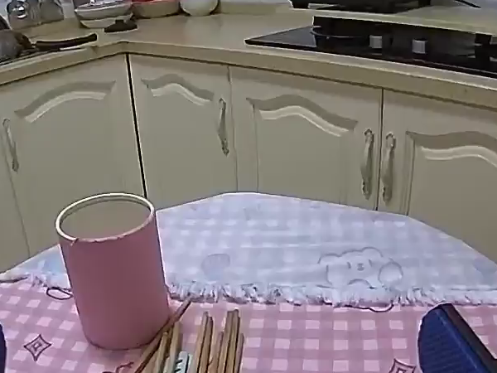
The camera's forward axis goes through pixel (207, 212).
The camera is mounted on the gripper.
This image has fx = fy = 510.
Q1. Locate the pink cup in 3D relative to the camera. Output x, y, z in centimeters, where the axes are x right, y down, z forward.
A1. (-6.5, 12.5, 40.0)

